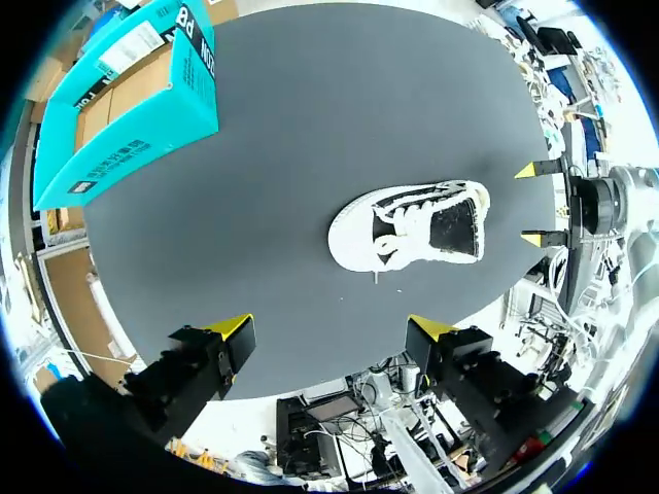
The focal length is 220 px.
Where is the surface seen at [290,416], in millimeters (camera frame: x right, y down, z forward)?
(-261, 1124, 1047)

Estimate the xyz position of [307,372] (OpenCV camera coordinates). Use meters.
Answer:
(-0.042, 0.229, 0.331)

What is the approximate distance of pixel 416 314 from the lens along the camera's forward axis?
0.347 m

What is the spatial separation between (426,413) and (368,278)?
4.393 ft

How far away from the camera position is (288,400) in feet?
3.902

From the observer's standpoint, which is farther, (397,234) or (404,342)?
(404,342)

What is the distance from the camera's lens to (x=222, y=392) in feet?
0.218

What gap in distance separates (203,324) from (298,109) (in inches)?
14.01

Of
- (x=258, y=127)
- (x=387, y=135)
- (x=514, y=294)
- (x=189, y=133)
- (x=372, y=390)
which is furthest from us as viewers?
(x=514, y=294)

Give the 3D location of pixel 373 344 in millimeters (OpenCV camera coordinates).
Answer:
(72, 177, 341)

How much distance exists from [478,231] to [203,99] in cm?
34.1

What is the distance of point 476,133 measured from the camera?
0.311 meters

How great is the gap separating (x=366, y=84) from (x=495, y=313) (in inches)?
80.15

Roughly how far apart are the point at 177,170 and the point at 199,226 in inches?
3.63

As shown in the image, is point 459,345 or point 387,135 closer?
point 459,345

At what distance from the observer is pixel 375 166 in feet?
0.956

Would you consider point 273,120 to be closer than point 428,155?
Yes

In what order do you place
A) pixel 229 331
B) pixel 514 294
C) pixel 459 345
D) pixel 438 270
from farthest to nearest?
1. pixel 514 294
2. pixel 438 270
3. pixel 229 331
4. pixel 459 345

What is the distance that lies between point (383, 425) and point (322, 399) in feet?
1.188

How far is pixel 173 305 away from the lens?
10.77 inches

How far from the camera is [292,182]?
0.277 metres

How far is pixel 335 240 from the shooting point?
0.921 feet

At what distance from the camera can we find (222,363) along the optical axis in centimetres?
7.1
